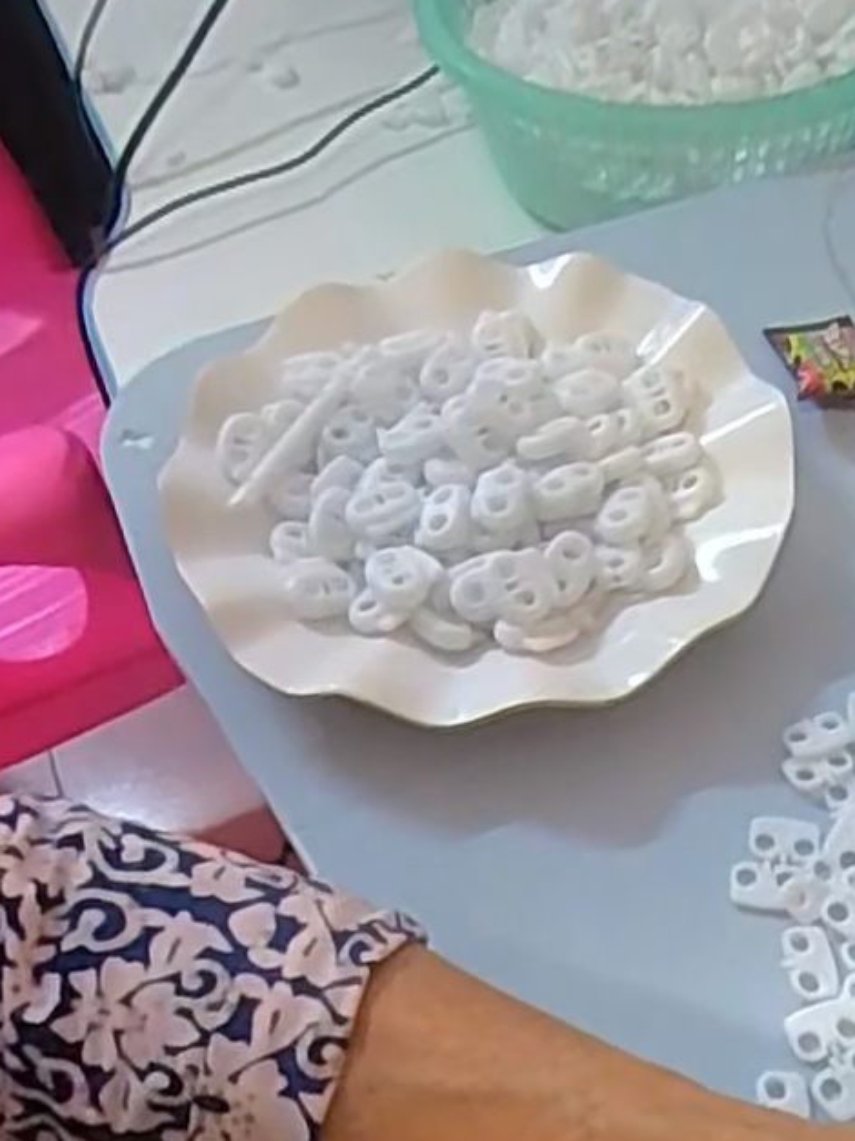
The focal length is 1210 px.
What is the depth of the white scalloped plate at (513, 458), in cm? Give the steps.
Opposite edges: (160, 489), (794, 489)
True size ≈ 19.3 cm
Size in pixels = 794 − 160 = 634 px
Distance from the camera = focal length × true size / size in pixels = 1210 × 19.3 / 634 = 36.8 cm
